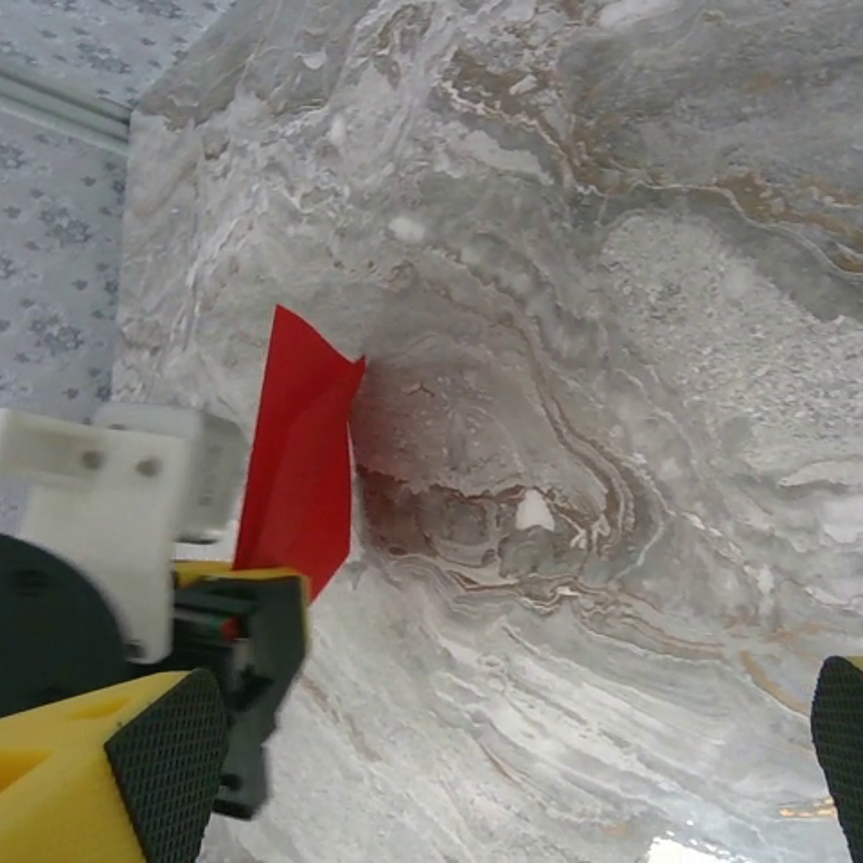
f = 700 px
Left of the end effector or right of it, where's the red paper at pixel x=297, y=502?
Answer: The red paper at pixel x=297, y=502? left.
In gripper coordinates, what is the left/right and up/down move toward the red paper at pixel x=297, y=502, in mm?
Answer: Move 97 mm left and 93 mm down.
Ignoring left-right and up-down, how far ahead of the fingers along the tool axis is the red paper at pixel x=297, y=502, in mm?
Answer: I'd say 206 mm.
